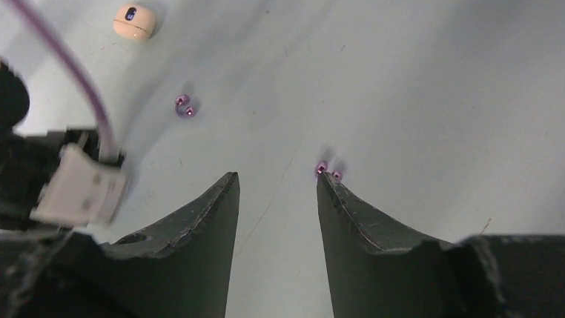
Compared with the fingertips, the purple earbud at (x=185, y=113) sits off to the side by 115 millimetres left.
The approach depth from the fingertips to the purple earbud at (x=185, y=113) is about 193 millimetres.
